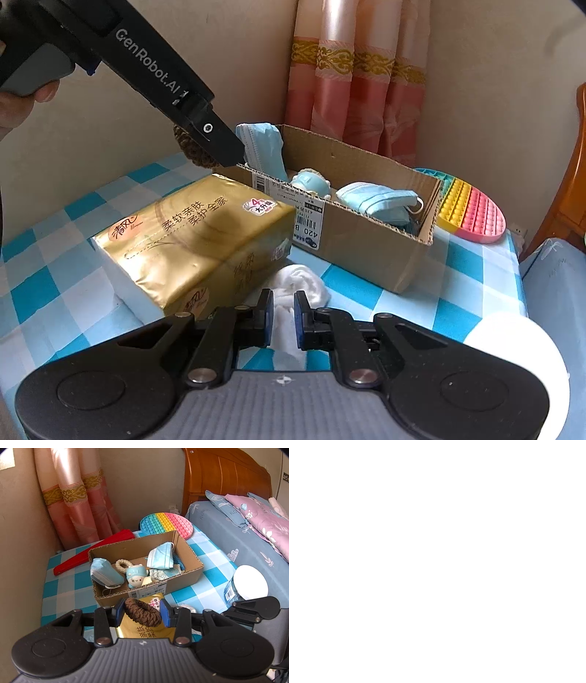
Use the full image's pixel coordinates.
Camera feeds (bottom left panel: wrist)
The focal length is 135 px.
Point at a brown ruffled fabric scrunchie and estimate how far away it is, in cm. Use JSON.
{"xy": [142, 612], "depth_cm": 12.4}
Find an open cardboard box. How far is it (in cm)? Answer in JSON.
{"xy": [186, 578], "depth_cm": 27.1}
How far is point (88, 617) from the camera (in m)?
0.087
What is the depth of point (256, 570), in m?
0.238
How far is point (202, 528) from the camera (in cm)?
91.2
